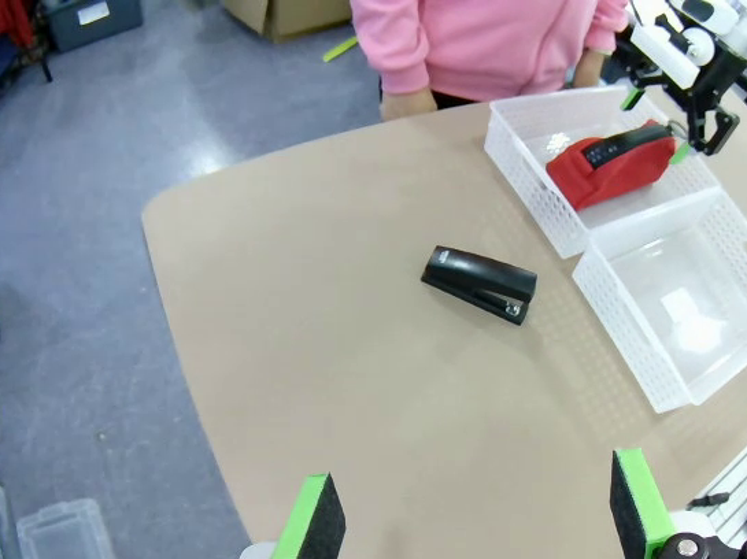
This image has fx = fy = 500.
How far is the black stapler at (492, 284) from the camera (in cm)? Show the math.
Actual size ≈ 10.9 cm
Endpoints: (431, 258), (529, 300)
Apparent size = √((529 − 431)² + (300 − 258)²) = 107 px
Distance from the camera = focal length × actual size ÷ apparent size = 500 × 10.9 ÷ 107 = 50.9 cm
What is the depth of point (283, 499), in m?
0.421
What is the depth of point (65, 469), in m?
1.162
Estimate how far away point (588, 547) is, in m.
0.447
